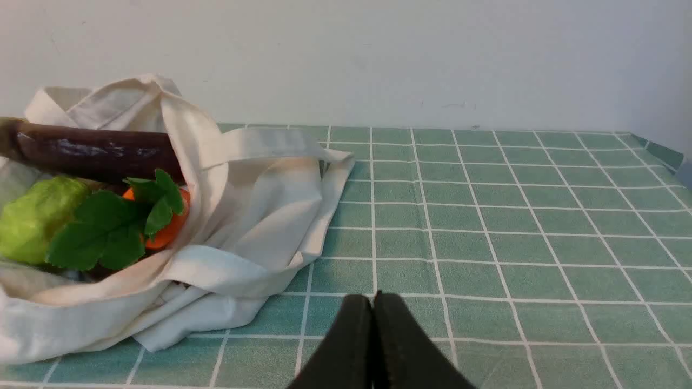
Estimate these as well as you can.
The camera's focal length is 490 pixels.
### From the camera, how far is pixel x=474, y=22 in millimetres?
506 millimetres

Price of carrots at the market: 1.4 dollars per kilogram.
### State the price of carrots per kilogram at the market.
Carrots cost 1.4 dollars per kilogram.

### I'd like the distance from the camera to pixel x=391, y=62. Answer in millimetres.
533 millimetres

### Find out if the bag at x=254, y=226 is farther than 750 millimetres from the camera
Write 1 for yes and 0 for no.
0

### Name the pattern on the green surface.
A grid of white lines

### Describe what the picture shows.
A pale cloth bag holding vegetables lies open on a green surface marked with white grid lines, with the dark tips of a gripper at the bottom edge.

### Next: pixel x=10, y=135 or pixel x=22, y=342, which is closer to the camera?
Pixel x=22, y=342

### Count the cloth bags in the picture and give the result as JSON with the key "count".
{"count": 1}

